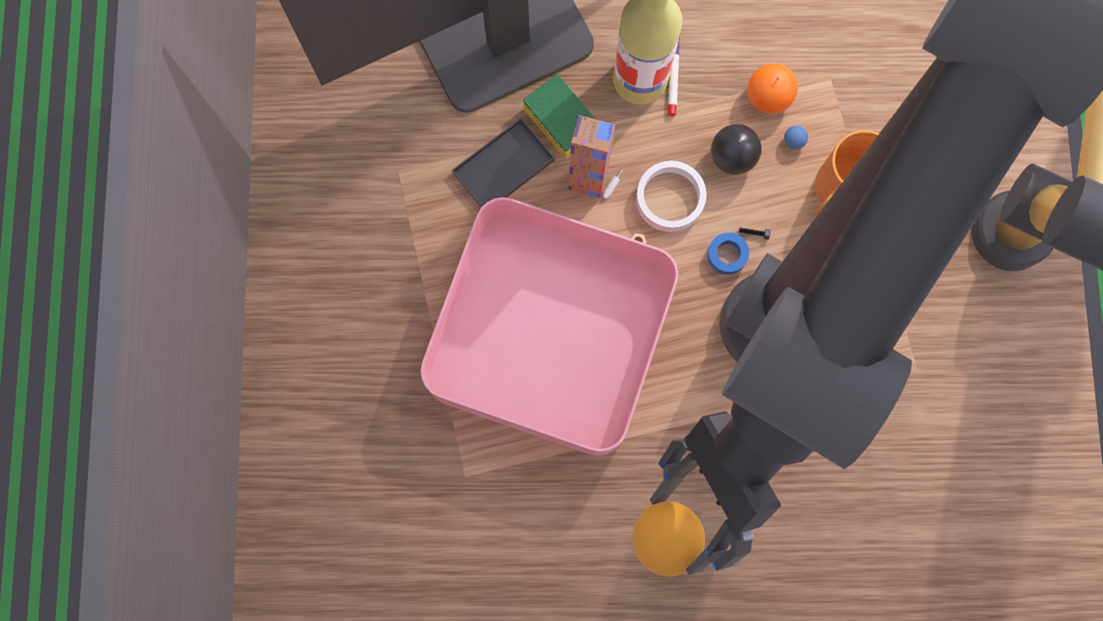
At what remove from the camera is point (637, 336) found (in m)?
1.554

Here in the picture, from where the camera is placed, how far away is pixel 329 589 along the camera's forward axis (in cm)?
149.2

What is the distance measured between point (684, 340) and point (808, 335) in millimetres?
646

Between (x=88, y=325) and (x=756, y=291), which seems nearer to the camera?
(x=756, y=291)

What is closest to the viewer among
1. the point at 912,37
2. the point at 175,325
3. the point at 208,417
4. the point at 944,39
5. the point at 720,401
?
the point at 944,39

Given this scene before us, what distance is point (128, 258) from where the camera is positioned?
113.1 cm

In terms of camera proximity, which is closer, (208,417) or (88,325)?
(208,417)

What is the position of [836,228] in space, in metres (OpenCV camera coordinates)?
(0.280, -0.081, 1.149)

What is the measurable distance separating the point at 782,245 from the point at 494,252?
0.391m

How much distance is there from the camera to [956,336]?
61.33 inches

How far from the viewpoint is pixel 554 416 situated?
153.3 centimetres

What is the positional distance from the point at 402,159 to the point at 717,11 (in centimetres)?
48.9

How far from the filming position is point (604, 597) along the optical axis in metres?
1.491

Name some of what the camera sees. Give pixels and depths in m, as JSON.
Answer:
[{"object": "bolt", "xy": [756, 232], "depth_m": 1.576}]

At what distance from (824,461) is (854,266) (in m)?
0.694

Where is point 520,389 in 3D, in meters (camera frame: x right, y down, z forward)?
(-0.041, 0.104, 1.540)

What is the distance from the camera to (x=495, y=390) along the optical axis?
1539 millimetres

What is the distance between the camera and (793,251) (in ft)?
4.246
